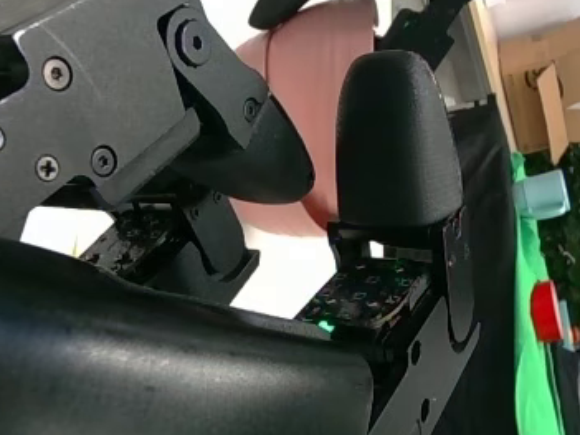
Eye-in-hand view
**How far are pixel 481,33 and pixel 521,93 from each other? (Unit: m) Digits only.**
0.35

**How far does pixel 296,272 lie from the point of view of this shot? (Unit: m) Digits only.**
0.46

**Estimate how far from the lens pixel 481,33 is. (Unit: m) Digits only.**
1.90

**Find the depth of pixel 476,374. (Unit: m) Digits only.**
1.01

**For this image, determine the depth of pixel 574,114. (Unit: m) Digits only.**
2.35

